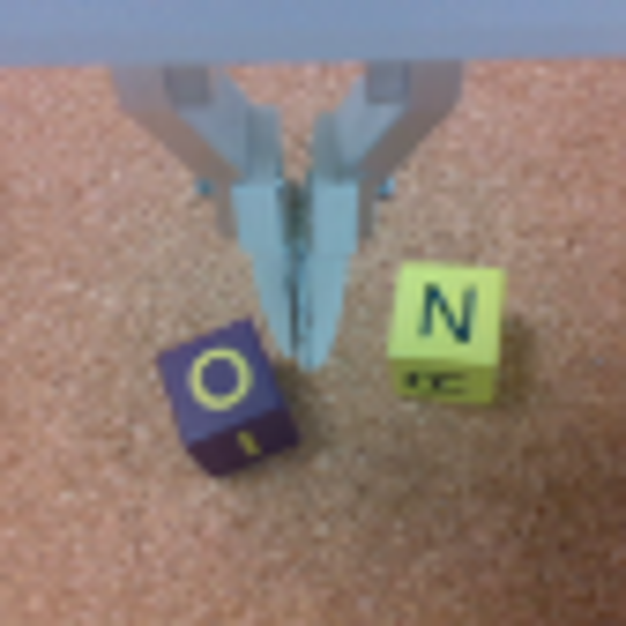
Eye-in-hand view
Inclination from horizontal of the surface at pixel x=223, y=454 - 88 degrees
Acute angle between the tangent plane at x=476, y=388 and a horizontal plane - 88 degrees
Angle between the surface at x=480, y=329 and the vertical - 88 degrees
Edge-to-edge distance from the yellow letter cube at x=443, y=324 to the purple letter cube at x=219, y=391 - 3.6 centimetres
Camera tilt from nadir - 30 degrees
